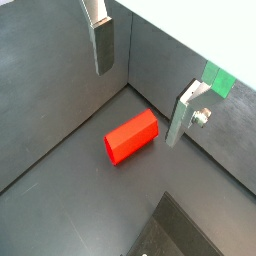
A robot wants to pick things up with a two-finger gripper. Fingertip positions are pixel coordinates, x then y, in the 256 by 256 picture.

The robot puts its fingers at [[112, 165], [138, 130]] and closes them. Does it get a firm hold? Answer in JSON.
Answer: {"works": false, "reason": "finger_hits_object"}

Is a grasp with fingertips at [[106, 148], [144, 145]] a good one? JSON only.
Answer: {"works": false, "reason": "finger_hits_object"}

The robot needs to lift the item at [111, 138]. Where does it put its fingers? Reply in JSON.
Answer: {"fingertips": [[112, 129], [128, 176]]}

